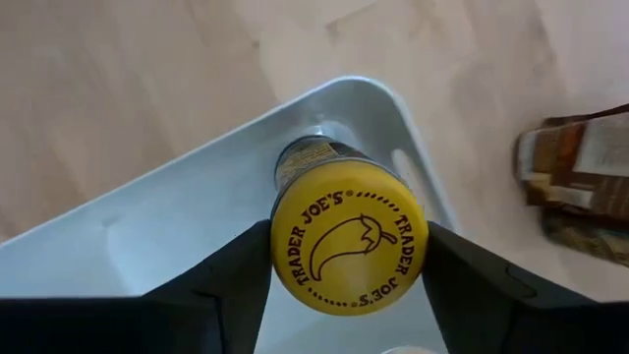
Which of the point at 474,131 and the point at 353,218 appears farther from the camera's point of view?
the point at 474,131

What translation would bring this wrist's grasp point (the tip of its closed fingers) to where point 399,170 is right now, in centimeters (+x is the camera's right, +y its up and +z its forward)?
(4.5, 2.5, 10.6)

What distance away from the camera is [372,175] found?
8.9 cm

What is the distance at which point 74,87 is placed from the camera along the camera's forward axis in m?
0.195

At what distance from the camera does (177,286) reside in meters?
0.063

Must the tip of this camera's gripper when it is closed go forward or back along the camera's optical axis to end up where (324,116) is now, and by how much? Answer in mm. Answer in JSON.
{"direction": "forward", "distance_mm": 100}

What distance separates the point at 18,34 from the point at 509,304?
275 mm

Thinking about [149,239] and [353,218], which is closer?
[353,218]

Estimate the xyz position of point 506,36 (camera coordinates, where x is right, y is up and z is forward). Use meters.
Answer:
(0.129, 0.097, 0.214)

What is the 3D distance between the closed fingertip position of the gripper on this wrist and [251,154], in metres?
0.115

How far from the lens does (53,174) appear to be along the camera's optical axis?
198 mm

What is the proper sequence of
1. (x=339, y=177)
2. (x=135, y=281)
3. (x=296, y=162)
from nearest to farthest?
(x=339, y=177)
(x=296, y=162)
(x=135, y=281)

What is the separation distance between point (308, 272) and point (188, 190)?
0.453 feet

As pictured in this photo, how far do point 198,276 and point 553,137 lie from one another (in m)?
0.220

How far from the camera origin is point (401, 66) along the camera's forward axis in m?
0.210

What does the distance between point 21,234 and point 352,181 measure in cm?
22.4

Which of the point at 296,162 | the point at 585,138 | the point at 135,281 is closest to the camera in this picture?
the point at 296,162

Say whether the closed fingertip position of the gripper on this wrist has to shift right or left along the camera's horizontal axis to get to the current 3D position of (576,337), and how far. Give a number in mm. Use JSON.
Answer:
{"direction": "right", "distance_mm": 29}

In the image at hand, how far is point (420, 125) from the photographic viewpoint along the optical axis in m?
0.215

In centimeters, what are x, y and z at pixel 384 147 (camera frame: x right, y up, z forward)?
(4.6, 2.2, 21.3)

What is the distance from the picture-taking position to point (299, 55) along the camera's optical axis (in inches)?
8.03

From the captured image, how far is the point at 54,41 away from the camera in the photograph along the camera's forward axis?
191mm

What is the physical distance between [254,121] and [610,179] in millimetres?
199

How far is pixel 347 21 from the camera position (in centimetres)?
20.5

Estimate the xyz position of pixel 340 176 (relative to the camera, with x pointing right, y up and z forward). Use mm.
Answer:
(7, 1, 88)

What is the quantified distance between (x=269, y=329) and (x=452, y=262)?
0.564 feet
